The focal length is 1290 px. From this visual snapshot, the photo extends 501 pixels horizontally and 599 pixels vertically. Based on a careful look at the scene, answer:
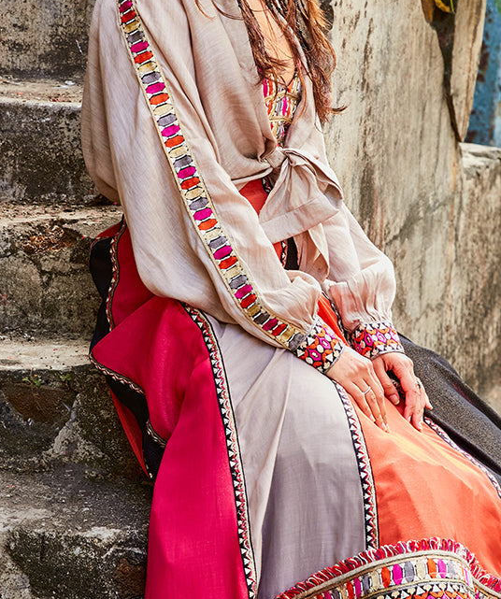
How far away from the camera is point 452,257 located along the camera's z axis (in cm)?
435

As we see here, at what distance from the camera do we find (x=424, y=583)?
207cm

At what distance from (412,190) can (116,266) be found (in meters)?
1.59

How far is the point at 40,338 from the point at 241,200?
0.63 m

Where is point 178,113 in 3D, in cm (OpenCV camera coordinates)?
(-12, -32, 222)

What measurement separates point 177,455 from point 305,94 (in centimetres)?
74

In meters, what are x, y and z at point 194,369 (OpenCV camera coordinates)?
(-0.09, 0.12, 2.19)

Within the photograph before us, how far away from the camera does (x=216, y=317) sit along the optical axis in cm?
225

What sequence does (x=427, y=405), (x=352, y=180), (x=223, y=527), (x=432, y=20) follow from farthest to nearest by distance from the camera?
(x=432, y=20), (x=352, y=180), (x=427, y=405), (x=223, y=527)

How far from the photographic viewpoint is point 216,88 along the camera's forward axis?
2294mm

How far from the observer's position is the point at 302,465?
214cm

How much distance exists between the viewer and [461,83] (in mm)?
4203

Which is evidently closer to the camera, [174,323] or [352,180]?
[174,323]

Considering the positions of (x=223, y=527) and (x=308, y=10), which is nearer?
(x=223, y=527)

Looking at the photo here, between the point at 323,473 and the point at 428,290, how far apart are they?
2030 millimetres

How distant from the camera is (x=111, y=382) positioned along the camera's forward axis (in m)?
2.36

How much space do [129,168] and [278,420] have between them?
19.8 inches

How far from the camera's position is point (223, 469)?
211 centimetres

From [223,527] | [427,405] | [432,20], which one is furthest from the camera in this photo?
[432,20]

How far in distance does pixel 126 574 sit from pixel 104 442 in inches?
13.8

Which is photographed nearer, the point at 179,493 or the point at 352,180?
the point at 179,493

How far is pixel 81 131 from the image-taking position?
2437 millimetres

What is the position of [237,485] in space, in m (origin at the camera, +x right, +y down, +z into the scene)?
(-0.02, 0.31, 2.11)
